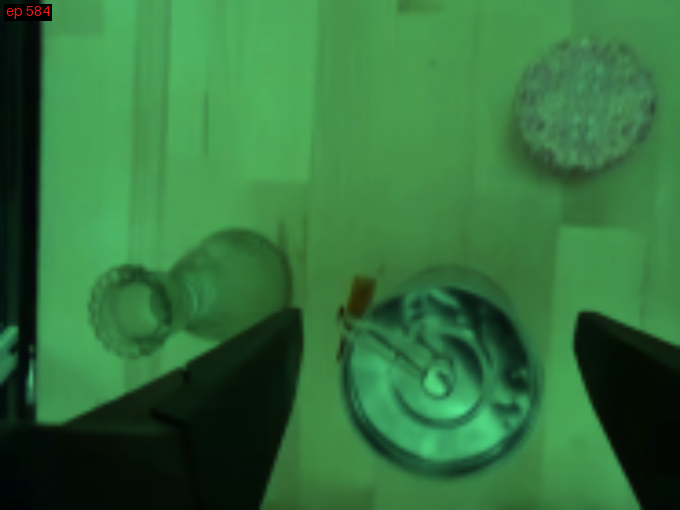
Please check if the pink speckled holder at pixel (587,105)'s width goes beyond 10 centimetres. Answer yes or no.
No
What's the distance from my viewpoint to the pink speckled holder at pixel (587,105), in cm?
The photo places the pink speckled holder at pixel (587,105) at a depth of 20.7 centimetres.
